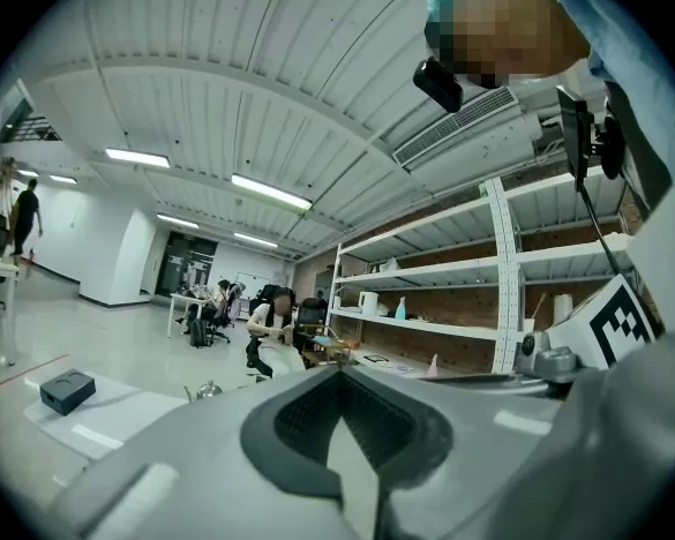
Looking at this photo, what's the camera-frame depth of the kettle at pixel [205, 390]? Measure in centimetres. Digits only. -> 49
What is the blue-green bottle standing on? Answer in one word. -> Shelf
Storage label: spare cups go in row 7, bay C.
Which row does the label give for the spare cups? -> Row 7
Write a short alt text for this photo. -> A fisheye view of a bright indoor workspace with several people in it.
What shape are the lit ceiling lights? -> They are long, thin rectangles.
